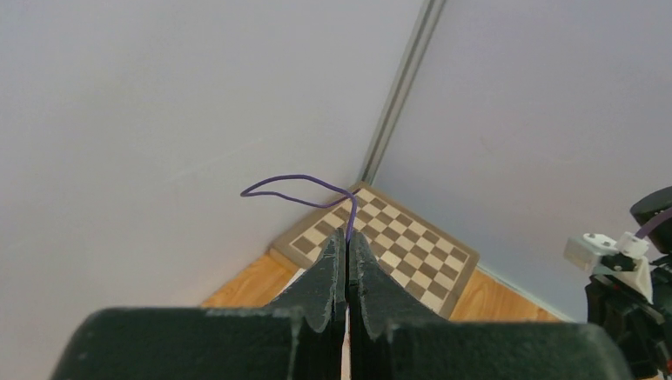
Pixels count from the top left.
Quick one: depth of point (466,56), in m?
0.661 m
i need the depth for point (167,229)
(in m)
0.372 m
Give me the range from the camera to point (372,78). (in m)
0.622 m
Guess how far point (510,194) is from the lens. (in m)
0.716 m
